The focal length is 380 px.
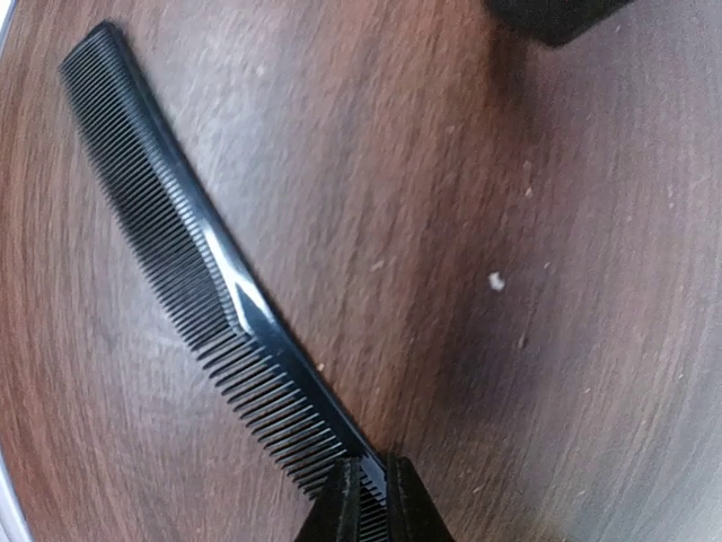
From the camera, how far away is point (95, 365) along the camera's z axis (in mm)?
84

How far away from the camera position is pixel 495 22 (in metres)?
0.08

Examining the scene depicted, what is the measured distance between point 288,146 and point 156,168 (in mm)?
31

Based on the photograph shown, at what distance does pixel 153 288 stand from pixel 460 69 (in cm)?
9.1

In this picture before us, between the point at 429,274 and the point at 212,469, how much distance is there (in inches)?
3.16

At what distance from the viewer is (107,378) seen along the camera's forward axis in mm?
85

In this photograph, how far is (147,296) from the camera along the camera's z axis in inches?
3.26

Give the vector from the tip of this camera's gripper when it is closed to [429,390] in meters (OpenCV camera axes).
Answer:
(0.014, -0.023, 0.002)

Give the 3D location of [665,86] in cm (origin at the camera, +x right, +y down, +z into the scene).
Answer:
(9.6, -5.9, 8.8)

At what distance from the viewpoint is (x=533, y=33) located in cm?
4.9

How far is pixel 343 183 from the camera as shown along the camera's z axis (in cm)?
8.4

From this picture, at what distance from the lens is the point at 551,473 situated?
0.343ft

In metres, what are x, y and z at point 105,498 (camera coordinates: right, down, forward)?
(-0.087, 0.077, 0.091)

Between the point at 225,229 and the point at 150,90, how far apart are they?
40 mm

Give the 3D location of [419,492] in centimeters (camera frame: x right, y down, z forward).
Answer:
(1.1, 4.8, 7.2)

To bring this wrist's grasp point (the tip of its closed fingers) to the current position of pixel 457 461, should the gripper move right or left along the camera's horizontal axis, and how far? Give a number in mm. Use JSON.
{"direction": "right", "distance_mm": 25}

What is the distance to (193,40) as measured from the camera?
74 mm

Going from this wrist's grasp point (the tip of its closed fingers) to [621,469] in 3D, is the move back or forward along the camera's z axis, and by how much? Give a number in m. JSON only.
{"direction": "forward", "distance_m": 0.018}

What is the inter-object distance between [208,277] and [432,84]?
0.07 metres

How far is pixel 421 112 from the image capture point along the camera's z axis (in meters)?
0.08

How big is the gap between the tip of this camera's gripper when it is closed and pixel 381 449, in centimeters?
0.7

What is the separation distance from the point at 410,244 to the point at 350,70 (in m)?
0.04
